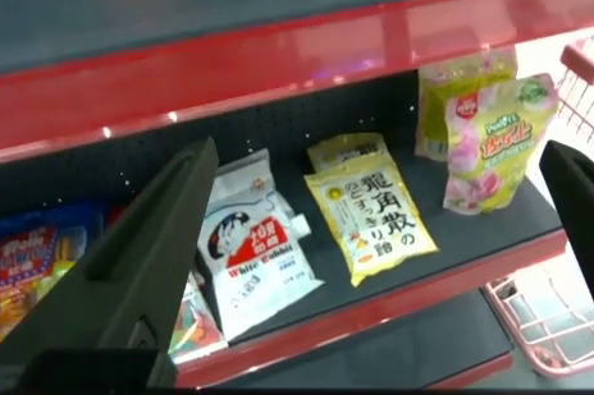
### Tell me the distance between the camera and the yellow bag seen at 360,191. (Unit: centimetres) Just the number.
63.4

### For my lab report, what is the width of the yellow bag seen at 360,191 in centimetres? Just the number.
13.0

